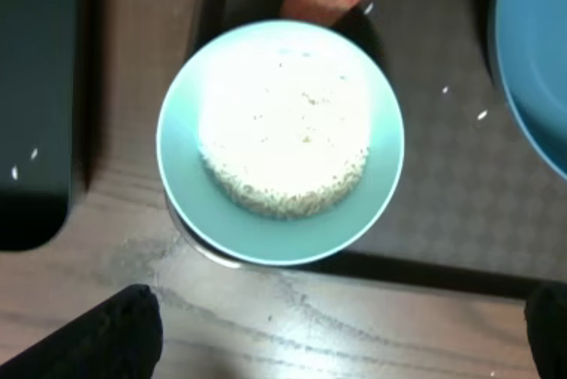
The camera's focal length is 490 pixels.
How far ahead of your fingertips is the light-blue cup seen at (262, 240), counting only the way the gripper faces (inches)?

5.3in.

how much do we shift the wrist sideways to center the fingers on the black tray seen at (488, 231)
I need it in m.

Right: 0.094m.

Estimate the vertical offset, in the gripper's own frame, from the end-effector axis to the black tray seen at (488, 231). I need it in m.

Down: 0.116m.

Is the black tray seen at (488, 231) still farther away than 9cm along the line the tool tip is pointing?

Yes.

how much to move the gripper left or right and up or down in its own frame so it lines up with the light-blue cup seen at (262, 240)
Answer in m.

Left: 0.040m and down: 0.090m.

